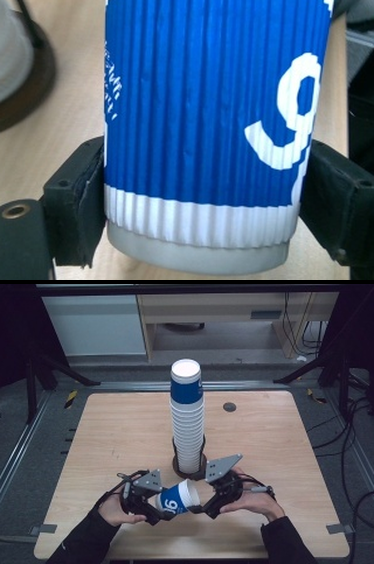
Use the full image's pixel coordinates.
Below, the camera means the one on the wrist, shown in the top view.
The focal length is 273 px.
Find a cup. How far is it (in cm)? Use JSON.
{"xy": [206, 101], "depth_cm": 5.9}
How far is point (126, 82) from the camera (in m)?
0.06
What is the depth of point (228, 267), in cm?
6.4
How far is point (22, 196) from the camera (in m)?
0.16
